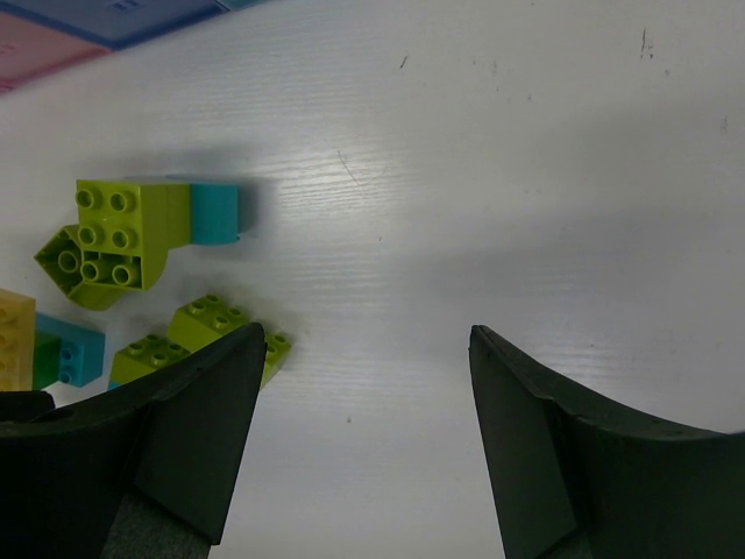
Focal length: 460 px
Measured along the approach axis, the fingertips are short of the yellow brick at (16, 308) by 0.066 metres.
With the gripper as reference, the yellow brick at (16, 308) sits to the left.
In the gripper's forward direction, the gap from the tips to the lime-on-cyan brick at (203, 320) measures 0.064 metres.
